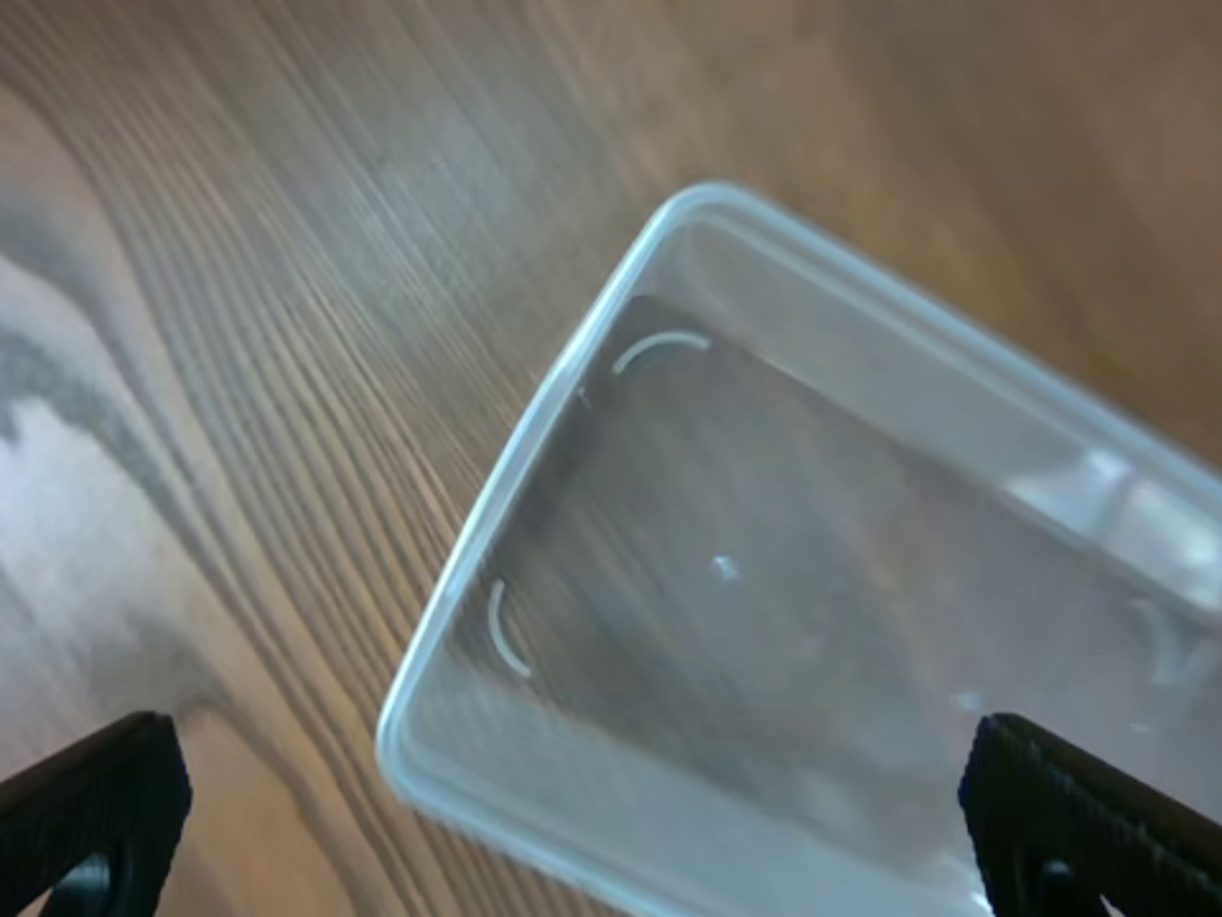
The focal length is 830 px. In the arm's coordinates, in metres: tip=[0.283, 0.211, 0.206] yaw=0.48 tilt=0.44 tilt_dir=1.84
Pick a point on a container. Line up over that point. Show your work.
Container: pixel (831, 538)
Going straight down, the gripper lands at: (522, 532)
Gap right in the image ~ 0.124 m
Gap up in the image ~ -0.002 m
Image right, in the arm's axes = (cos(yaw), sin(yaw)) = (cos(0.48), sin(0.48)) = (0.887, 0.462)
Image up, in the arm's axes = (-sin(yaw), cos(yaw)) = (-0.462, 0.887)
Move = gap right * image right + gap up * image up = 0.124 * (0.887, 0.462) + (-0.002) * (-0.462, 0.887) = (0.111, 0.056) m
Goal = tip + move = (0.283, 0.211) + (0.111, 0.056) = (0.394, 0.267) m
Distance to move = sqrt(0.111**2 + 0.056**2) = 0.124 m
Lined up already (within 0.02 m)? 0.124 >= 0.02, so no
